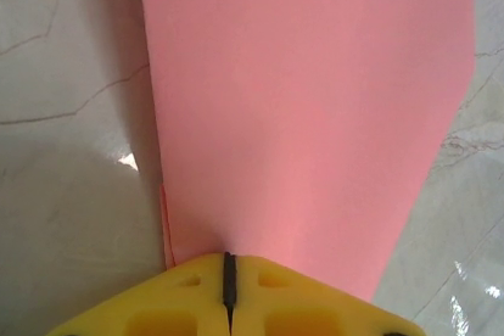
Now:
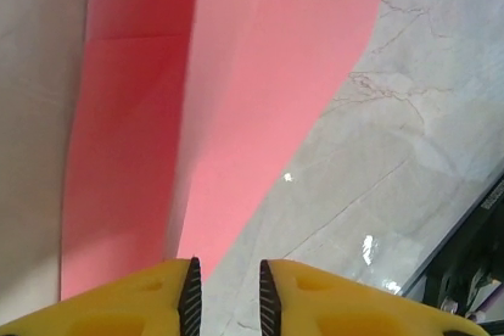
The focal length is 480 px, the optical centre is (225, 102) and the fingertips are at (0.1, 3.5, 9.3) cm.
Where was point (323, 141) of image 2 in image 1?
[415, 219]
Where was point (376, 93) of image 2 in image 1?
[468, 150]
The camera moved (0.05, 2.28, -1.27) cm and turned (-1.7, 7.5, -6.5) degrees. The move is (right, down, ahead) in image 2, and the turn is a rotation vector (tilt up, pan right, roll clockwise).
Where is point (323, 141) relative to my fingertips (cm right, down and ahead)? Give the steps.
Same point in image 1: (415, 219)
Lens distortion: small
Without the rotation = (415, 219) rotated by (1.7, -7.5, 6.5) degrees = (332, 216)
Disparity in y = 216 − 141 = 75 px
Pixels from centre = 216 − 102 = 114 px
Depth = (focal length × move down − pixels from centre × move ahead) / disparity = (480 × 2.28 − 114 × (-1.27)) / 75 = (1094.4 − (-144.78)) / 75 = 1239.18 / 75 = 16.5 cm
Right of the camera = (x − centre x) × depth / focal length = (323 − 225) × 16.5 / 480 = 3.4 cm
Down from the camera = (y − centre y) × depth / focal length = (141 − 102) × 16.5 / 480 = 1.3 cm
Offset = (right, down, depth) − fingertips = (3.4, 1.3, 16.5) − (0.1, 3.5, 9.3) = (3.3, -2.2, 7.2) cm
Would the fingertips close on that exact spot? no
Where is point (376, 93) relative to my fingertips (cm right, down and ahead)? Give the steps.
Same point in image 1: (468, 150)
Lens distortion: small
Without the rotation = (468, 150) rotated by (1.7, -7.5, 6.5) degrees = (387, 156)
Disparity in y = 156 − 93 = 63 px
Pixels from centre = 156 − 102 = 54 px
Depth = (focal length × move down − pixels from centre × move ahead) / disparity = (480 × 2.28 − 54 × (-1.27)) / 63 = (1094.4 − (-68.58)) / 63 = 1162.98 / 63 = 18.5 cm
Right of the camera = (x − centre x) × depth / focal length = (376 − 225) × 18.5 / 480 = 5.8 cm
Down from the camera = (y − centre y) × depth / focal length = (93 − 102) × 18.5 / 480 = -0.3 cm
Offset = (right, down, depth) − fingertips = (5.8, -0.3, 18.5) − (0.1, 3.5, 9.3) = (5.7, -3.8, 9.2) cm
Would the fingertips close on that exact spot? no
